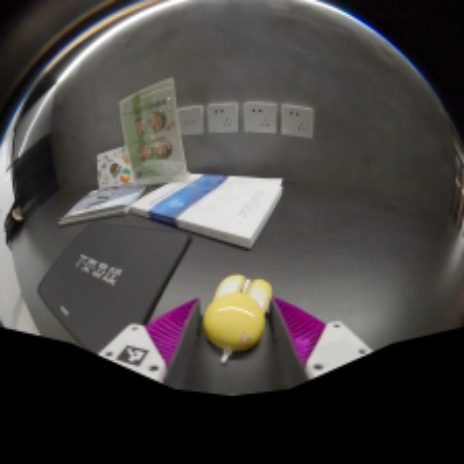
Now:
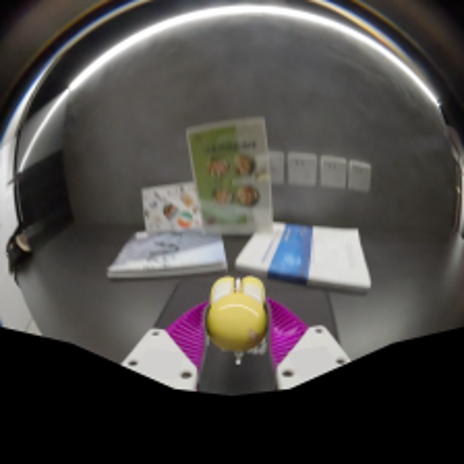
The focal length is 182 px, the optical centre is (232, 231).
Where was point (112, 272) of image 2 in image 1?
[61, 220]
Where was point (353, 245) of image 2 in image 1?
[265, 194]
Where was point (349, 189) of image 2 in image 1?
[282, 135]
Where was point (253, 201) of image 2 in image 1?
[167, 153]
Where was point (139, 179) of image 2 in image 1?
[99, 146]
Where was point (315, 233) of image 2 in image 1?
[229, 181]
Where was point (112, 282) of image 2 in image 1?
[60, 228]
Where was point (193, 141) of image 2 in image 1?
[123, 108]
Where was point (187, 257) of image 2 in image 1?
[107, 205]
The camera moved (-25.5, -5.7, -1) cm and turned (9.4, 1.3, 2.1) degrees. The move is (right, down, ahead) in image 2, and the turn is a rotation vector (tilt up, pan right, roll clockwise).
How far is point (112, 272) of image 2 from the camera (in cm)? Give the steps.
In image 1: (61, 220)
Lens distortion: too large to triangulate
Depth ≈ 36.0 cm
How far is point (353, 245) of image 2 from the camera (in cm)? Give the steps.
In image 1: (265, 194)
Lens distortion: too large to triangulate
Depth ≈ 39.9 cm
